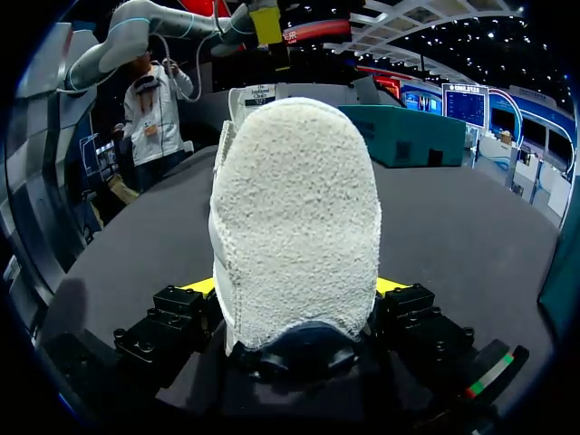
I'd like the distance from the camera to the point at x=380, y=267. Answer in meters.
Somewhere near 0.153m.

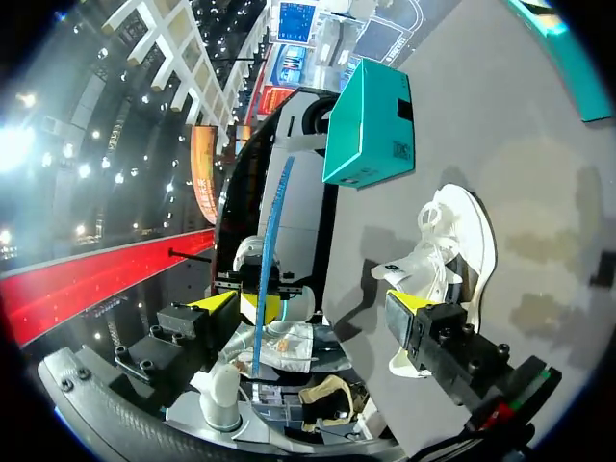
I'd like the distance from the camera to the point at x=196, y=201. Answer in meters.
Somewhere near 6.091m.

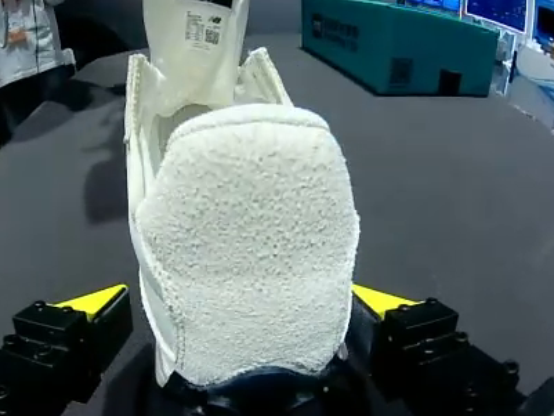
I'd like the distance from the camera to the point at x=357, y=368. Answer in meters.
Somewhere near 0.132m.

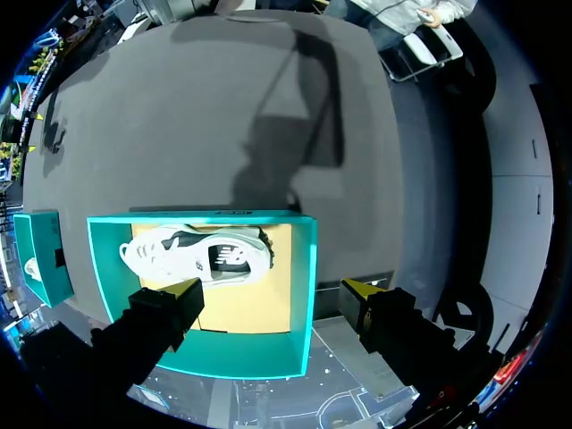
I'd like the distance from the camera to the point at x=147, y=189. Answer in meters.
Somewhere near 0.336m.

